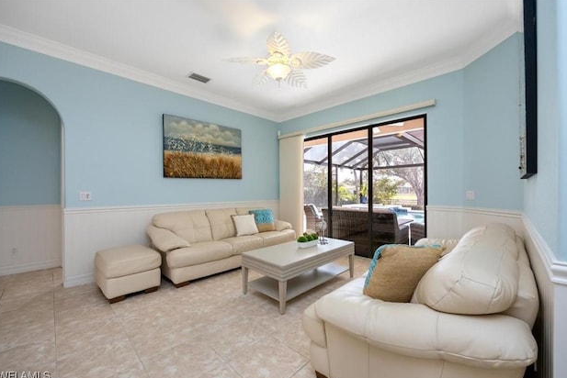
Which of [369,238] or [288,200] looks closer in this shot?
[369,238]

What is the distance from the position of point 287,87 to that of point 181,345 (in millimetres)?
3652

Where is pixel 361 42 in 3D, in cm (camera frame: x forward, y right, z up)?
(267, 89, 166)

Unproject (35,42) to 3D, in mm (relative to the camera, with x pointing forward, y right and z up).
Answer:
(2560, -2738, 1615)

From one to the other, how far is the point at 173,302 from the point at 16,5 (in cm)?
315

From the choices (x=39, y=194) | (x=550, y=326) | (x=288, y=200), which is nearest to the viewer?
(x=550, y=326)

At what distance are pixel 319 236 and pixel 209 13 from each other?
2.85 metres

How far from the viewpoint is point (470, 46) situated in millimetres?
2755

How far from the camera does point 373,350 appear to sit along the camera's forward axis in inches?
44.4

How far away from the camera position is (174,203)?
3699 mm

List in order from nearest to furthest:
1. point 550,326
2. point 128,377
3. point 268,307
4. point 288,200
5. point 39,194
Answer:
point 550,326 < point 128,377 < point 268,307 < point 39,194 < point 288,200

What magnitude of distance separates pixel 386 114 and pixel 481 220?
1895 mm

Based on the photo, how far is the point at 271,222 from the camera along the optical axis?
4226mm

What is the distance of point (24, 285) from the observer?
2770 mm

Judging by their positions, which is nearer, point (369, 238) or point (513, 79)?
point (513, 79)

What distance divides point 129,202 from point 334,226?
3.41 m

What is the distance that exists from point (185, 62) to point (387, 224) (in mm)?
3758

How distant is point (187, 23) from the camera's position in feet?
7.65

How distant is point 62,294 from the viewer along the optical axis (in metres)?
2.55

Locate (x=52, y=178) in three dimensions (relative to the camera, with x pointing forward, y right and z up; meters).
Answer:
(3.51, -3.50, 0.16)

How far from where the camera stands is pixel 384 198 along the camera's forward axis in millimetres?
3849

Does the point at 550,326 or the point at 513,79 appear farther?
the point at 513,79

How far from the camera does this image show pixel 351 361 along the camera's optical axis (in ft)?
3.98
